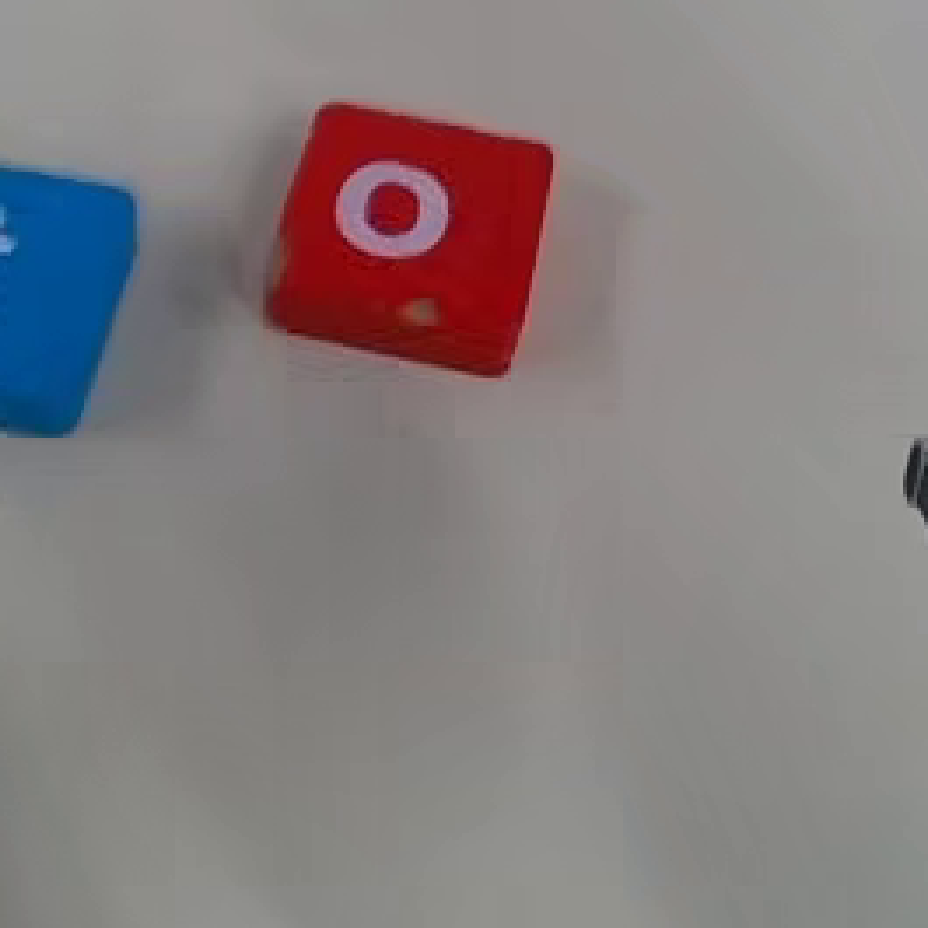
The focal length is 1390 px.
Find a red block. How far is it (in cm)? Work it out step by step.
Position in the image: (411, 215)
Edges: (286, 212), (533, 263)
Size in the image = √((533 − 286)² + (263 − 212)²) = 252 px
True size ≈ 3.0 cm
Depth = focal length × true size ÷ size in the image = 1390 × 3.0 ÷ 252 = 16.5 cm
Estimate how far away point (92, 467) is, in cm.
15.4
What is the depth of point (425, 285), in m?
0.16
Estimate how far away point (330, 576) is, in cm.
15.0
